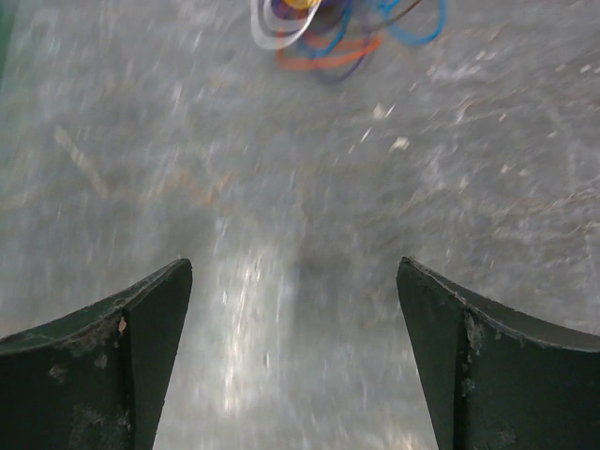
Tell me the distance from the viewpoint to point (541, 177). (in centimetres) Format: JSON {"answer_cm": 21.9}
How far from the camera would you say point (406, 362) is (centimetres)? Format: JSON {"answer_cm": 22.1}
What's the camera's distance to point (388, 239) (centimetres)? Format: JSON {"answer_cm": 23.0}
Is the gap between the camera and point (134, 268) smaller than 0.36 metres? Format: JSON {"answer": true}
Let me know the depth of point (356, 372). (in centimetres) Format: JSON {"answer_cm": 22.6}
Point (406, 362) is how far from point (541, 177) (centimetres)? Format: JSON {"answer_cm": 13.8}
